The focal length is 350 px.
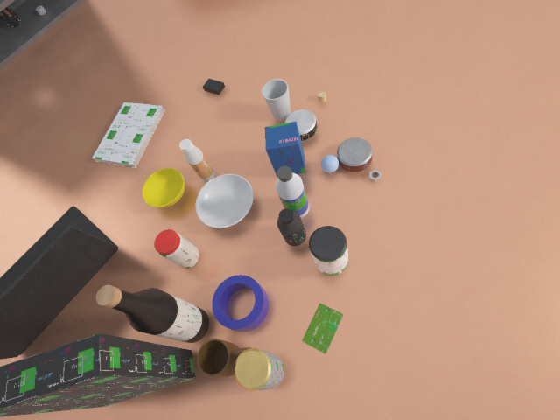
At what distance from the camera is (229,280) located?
0.74 meters

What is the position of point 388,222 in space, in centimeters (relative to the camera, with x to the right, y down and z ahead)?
(24.5, 2.9, 77.8)

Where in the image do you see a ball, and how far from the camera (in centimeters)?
(330,164), 83.1 centimeters

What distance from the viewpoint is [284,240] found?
0.80 metres

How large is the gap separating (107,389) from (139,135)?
71.7 centimetres

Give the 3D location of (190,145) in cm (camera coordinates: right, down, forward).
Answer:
(-21.2, -15.2, 81.7)

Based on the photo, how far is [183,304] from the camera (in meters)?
0.66

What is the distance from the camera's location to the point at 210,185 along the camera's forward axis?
892 mm

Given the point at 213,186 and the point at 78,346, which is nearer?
the point at 78,346

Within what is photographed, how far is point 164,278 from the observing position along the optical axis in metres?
0.83

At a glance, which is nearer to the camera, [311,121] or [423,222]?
[423,222]

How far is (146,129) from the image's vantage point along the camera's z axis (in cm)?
104.2

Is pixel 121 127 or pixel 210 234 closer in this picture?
pixel 210 234

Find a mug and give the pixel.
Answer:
[218, 357]

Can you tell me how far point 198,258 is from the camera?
0.83 metres

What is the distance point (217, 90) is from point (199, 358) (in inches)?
29.87

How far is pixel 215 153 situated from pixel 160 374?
57.9cm

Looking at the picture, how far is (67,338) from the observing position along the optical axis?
81.7 cm

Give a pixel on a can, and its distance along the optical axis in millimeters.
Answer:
[354, 154], 834 millimeters

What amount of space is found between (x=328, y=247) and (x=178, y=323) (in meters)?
0.31
